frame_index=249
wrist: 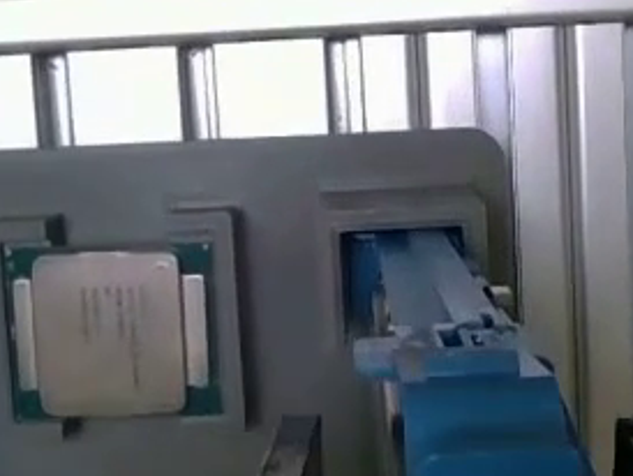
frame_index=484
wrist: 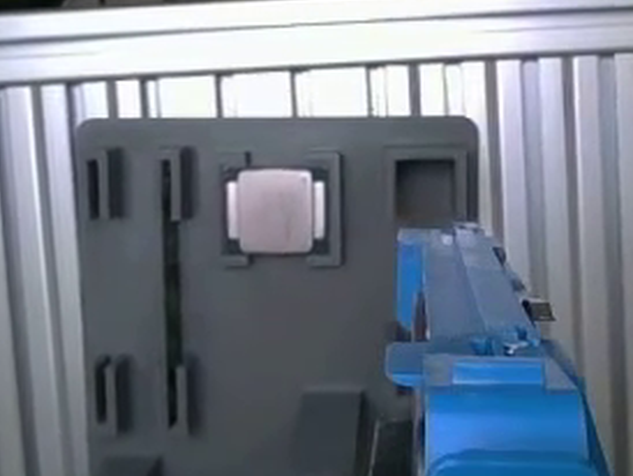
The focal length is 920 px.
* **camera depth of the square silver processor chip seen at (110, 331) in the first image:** 23.8cm
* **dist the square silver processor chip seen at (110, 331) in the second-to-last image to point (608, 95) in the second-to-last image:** 14.6cm
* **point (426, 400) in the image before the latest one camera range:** 13.1cm
